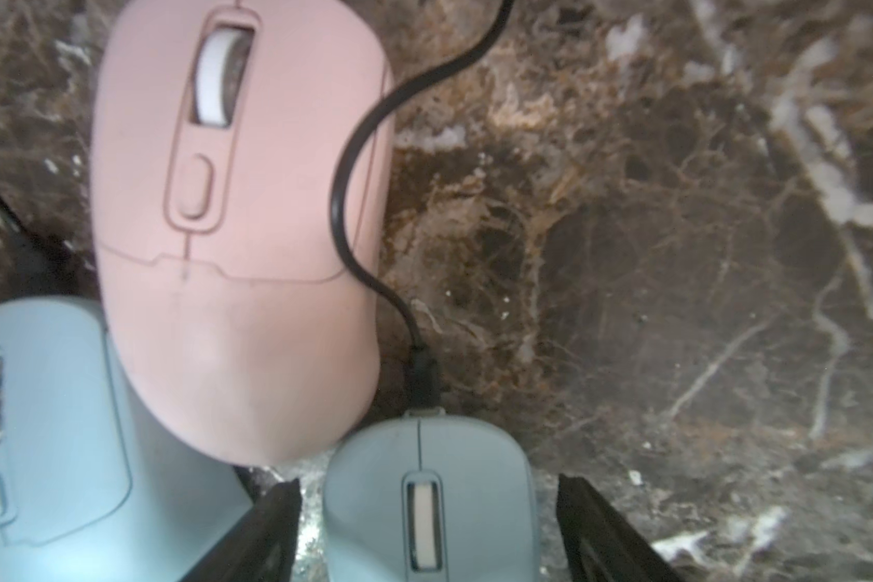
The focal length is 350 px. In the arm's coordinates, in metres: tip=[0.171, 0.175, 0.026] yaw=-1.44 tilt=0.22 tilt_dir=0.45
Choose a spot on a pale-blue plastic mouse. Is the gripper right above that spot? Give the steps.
Pale-blue plastic mouse: at (427, 530)
Spot straight below the gripper: (432, 498)
Gap right in the picture: about 0.000 m
Gap up in the picture: about 0.001 m
Picture right, in the arm's axes = (cos(yaw), sin(yaw)) = (cos(-1.44), sin(-1.44)) = (0.130, -0.991)
Picture up, in the arm's axes = (-sin(yaw), cos(yaw)) = (0.991, 0.130)
Move = gap right * picture right + gap up * picture up = 0.000 * (0.130, -0.991) + 0.001 * (0.991, 0.130) = (0.001, 0.000) m
Target = tip + move = (0.171, 0.175) + (0.001, 0.000) = (0.172, 0.175) m
Distance to move = sqrt(0.001^2 + 0.000^2) = 0.001 m
Lined up (within 0.02 m)? 0.001 < 0.02, so yes
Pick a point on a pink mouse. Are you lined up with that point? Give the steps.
Pink mouse: at (241, 233)
Spot straight below the gripper: (432, 498)
Gap right in the picture: about -0.031 m
Gap up in the picture: about 0.068 m
Picture right, in the arm's axes = (cos(yaw), sin(yaw)) = (cos(-1.44), sin(-1.44)) = (0.130, -0.991)
Picture up, in the arm's axes = (-sin(yaw), cos(yaw)) = (0.991, 0.130)
Move = gap right * picture right + gap up * picture up = -0.031 * (0.130, -0.991) + 0.068 * (0.991, 0.130) = (0.063, 0.040) m
Target = tip + move = (0.171, 0.175) + (0.063, 0.040) = (0.234, 0.215) m
Distance to move = sqrt(0.063^2 + 0.040^2) = 0.075 m
Lined up (within 0.02 m)? 0.075 >= 0.02, so no
